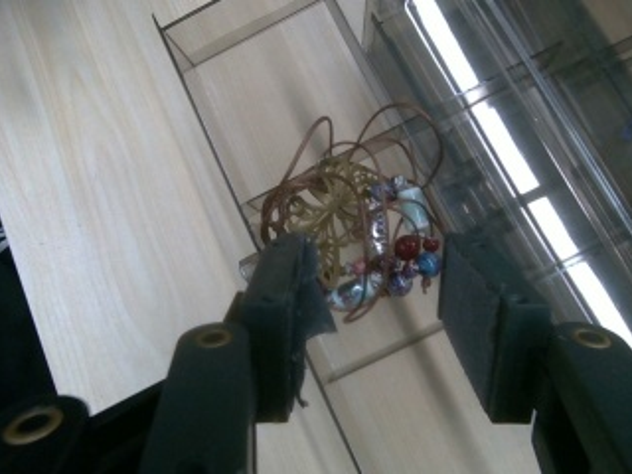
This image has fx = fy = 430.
**From the camera, how far is pixel (271,386)?**
75 mm

**What's the distance from my viewpoint to pixel (423,411)?**
216 mm

**Given pixel (261,322) and pixel (356,386), return the one closer to the camera.**
pixel (261,322)

**What's the depth of pixel (536,42) in this frame?**
244 mm

**At what distance from the camera does pixel (40,218) appear?**
248 mm

